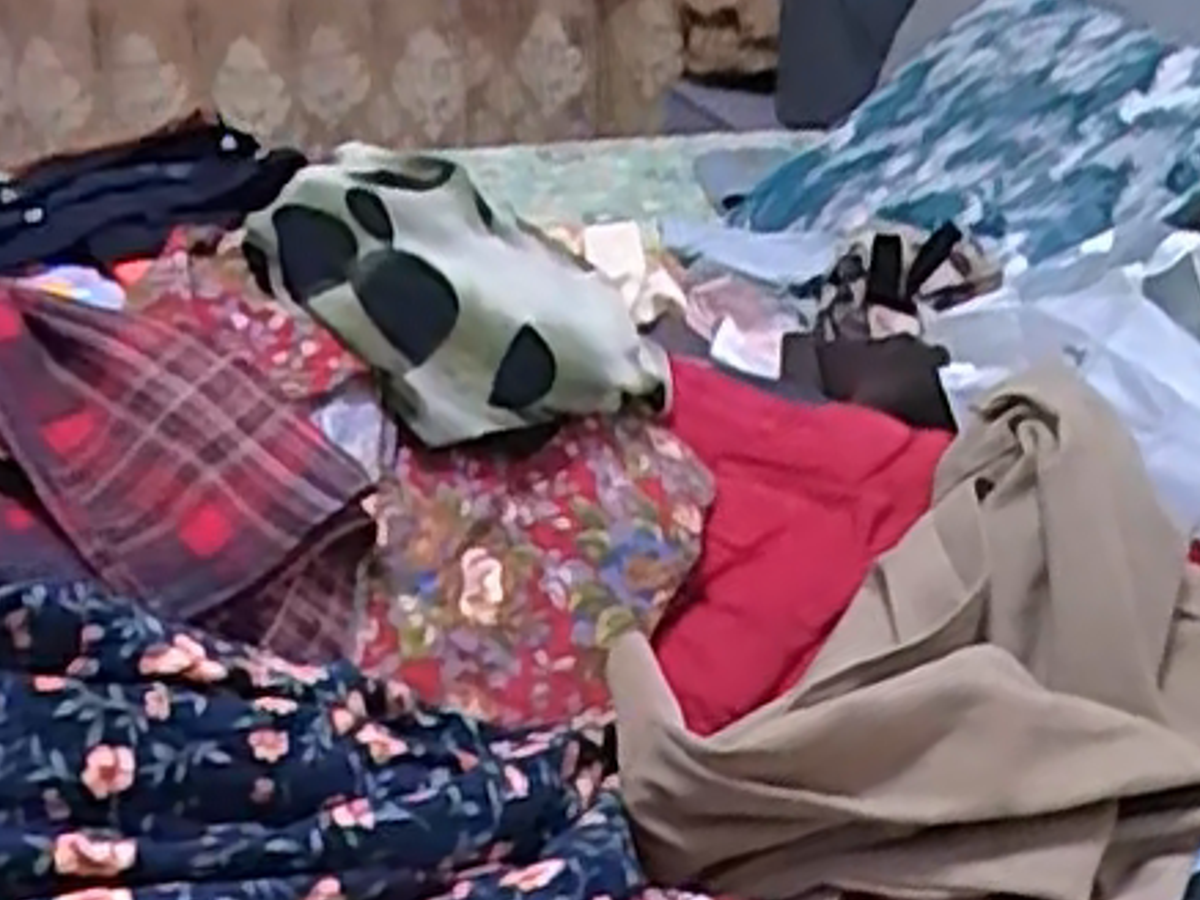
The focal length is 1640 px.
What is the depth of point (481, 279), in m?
0.728
